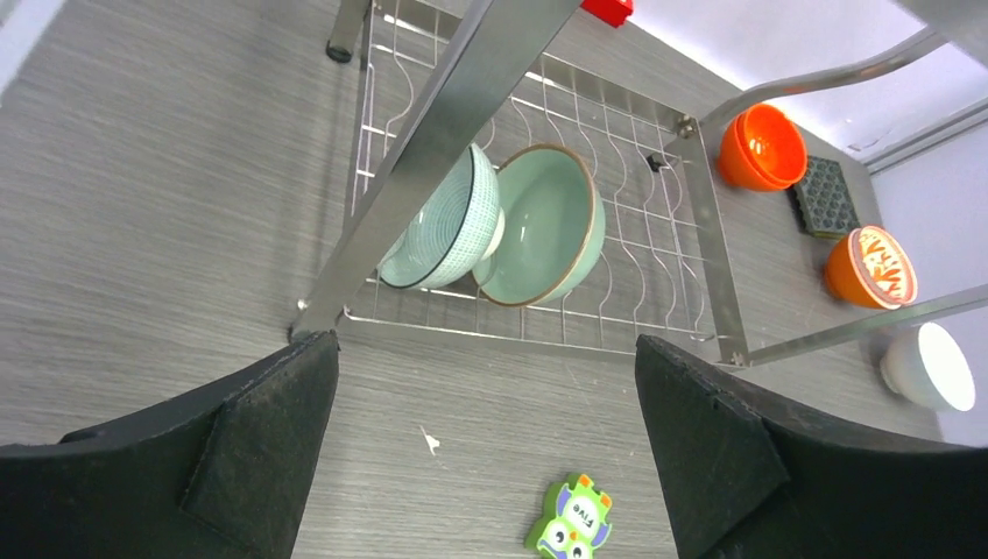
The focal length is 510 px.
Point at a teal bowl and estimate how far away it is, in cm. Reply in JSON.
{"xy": [540, 262], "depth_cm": 35.1}
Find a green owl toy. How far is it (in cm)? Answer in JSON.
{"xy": [571, 530], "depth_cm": 37.7}
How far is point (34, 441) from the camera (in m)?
0.267
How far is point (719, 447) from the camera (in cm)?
9.3
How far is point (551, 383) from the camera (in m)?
0.436
